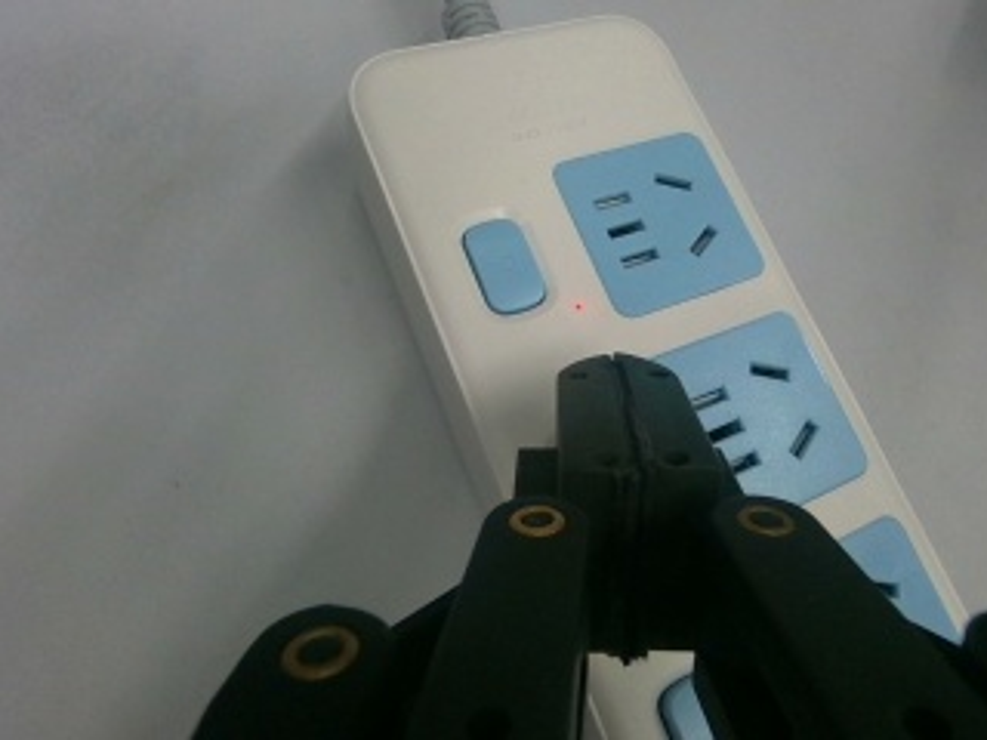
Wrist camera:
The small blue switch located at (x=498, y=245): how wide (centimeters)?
1.1 centimeters
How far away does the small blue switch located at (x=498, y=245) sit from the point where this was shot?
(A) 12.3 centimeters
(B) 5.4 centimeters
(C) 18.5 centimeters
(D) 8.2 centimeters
A
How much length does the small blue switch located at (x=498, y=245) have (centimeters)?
1.8 centimeters
